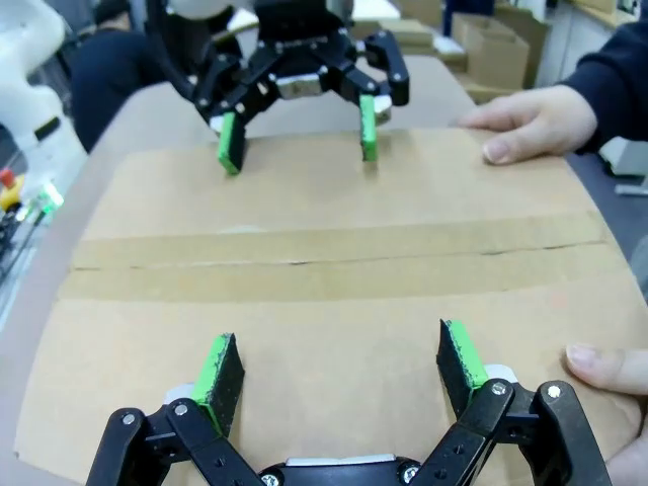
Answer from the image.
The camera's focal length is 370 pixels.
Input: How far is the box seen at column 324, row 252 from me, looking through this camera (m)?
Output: approximately 0.188 meters
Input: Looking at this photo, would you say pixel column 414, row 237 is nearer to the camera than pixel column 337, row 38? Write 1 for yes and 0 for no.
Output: 1
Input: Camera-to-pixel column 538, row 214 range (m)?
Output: approximately 0.195 meters
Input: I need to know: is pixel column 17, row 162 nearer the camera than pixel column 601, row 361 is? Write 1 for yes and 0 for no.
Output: 0
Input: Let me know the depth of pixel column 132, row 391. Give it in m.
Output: approximately 0.135 meters
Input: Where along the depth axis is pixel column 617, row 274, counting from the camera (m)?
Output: approximately 0.162 meters
